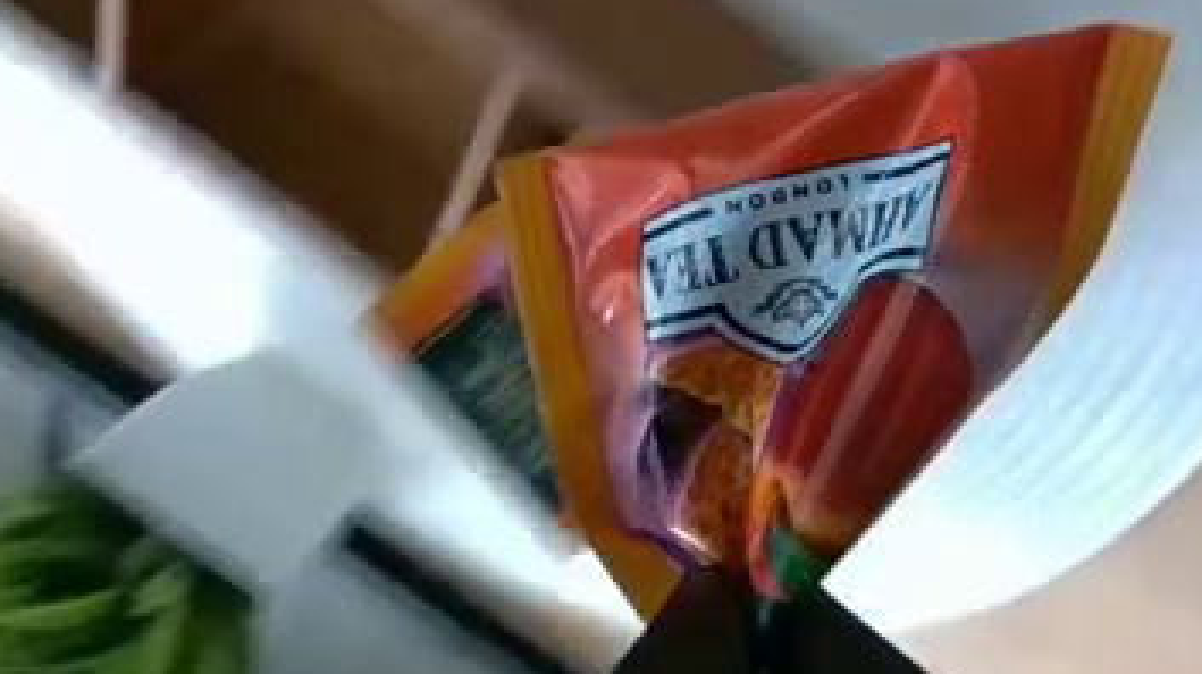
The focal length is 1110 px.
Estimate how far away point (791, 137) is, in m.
0.093
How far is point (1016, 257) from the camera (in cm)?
9.1
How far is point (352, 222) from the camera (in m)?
0.230
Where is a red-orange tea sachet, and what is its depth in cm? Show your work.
Pixel: (812, 297)
Opposite edges: (538, 403), (1087, 269)
Size in pixels = sqrt((1087 - 538)^2 + (403 - 269)^2) = 565 px
Physical size: about 5.0 cm
Depth = focal length * physical size / size in pixels = 1110 * 5.0 / 565 = 9.8 cm
